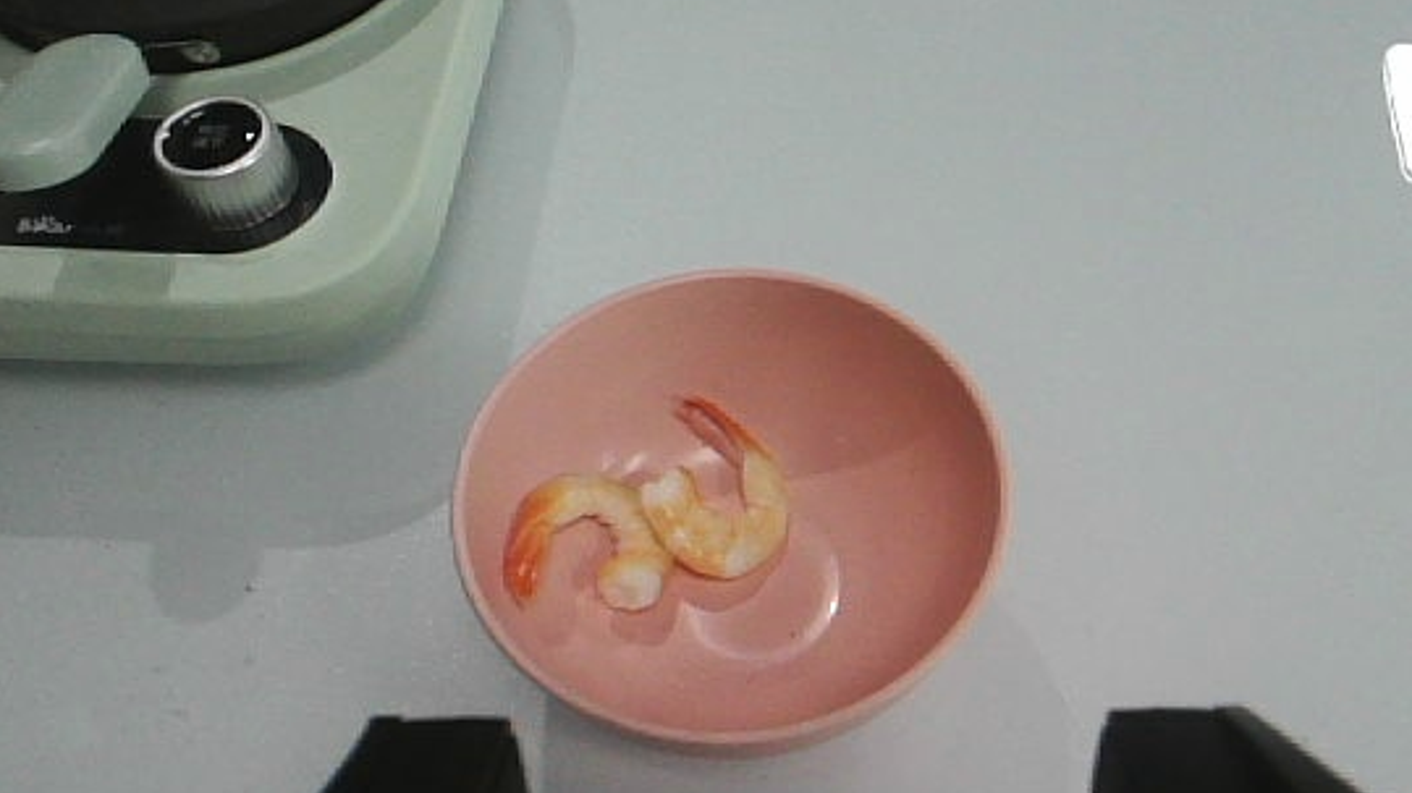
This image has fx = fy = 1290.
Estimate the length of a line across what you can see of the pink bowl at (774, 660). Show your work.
Real size ≈ 13.1 cm
Opposite edges: (454, 510), (1004, 510)
Apparent size = 1004 − 454 = 550 px
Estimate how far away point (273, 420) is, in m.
0.40
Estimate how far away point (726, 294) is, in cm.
35.1
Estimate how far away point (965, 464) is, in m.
0.33
